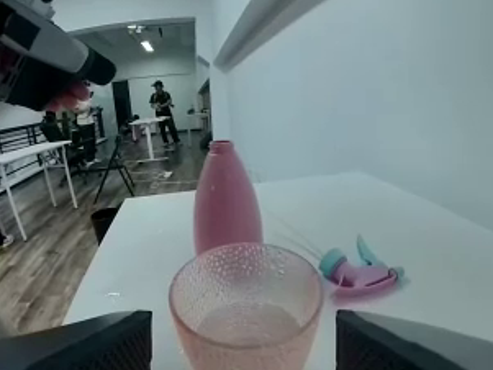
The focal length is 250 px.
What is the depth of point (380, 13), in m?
0.513
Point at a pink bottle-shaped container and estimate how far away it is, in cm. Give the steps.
Location: (225, 195)
Edges: (194, 199), (254, 191)
Size in the image = √((254 - 194)² + (199 - 191)²) = 61 px
Actual size ≈ 6.5 cm
Depth = focal length × actual size / size in the image = 250 × 6.5 / 61 = 26.6 cm
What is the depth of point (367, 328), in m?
0.065
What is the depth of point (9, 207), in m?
2.662
